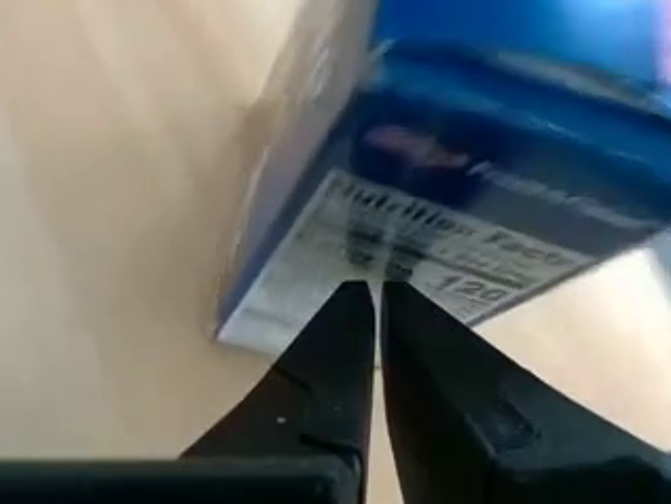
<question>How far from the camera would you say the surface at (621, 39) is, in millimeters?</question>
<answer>~68 mm.</answer>
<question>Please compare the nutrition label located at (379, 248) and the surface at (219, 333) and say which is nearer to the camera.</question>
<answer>The nutrition label located at (379, 248).</answer>
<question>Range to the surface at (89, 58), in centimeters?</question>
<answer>~18.5 cm.</answer>
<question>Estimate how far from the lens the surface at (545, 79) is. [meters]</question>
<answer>~0.066 m.</answer>
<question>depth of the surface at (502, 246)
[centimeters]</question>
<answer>~8.8 cm.</answer>
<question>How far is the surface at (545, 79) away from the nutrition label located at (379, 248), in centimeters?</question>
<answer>~3.7 cm.</answer>
